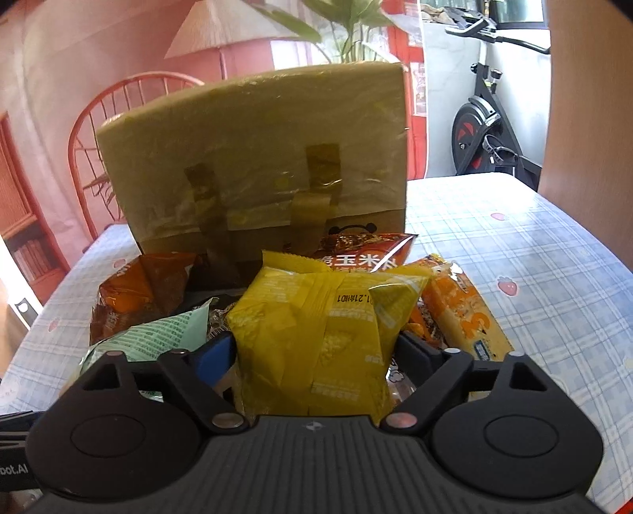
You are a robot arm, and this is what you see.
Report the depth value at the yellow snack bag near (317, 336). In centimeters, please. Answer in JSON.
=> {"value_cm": 11.9}
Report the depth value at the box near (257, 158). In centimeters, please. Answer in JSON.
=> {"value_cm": 23.6}
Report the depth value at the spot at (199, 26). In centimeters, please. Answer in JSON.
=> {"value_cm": 41.9}
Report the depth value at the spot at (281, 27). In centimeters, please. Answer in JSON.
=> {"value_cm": 47.1}
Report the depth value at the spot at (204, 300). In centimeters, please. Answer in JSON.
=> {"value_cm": 30.2}
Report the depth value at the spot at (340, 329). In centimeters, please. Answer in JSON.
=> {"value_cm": 11.8}
